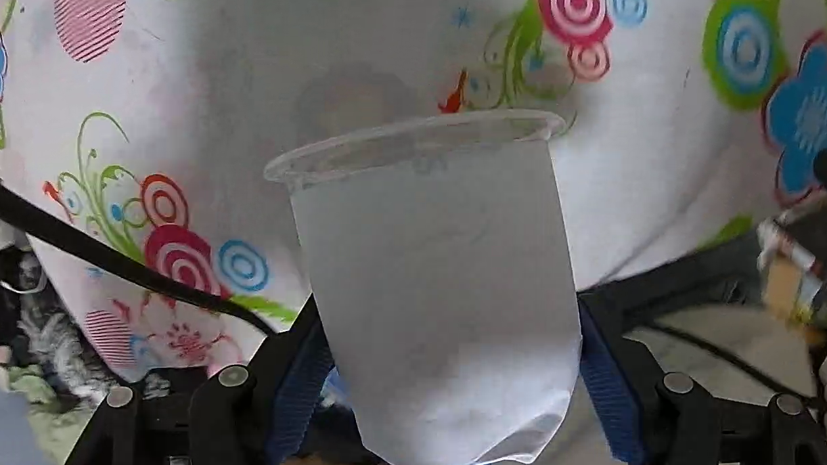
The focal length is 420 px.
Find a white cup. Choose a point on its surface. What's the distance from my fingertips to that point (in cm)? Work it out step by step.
Where the fingertips would meet: at (451, 295), depth ≈ 13.1 cm
White cup: at (431, 227), depth ≈ 7.7 cm
Forward = object depth − fingertip depth = 7.7 − 13.1 = -5.4 cm
Right of the fingertips ≈ -0.4 cm
Down from the fingertips ≈ -2.7 cm
Distance = √(forward² + right² + down²) = √((-5.4)² + (-0.4)² + (-2.7)²) = 6.1 cm
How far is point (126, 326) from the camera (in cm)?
19.2
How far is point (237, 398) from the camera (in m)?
0.066
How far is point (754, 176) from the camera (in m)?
0.167
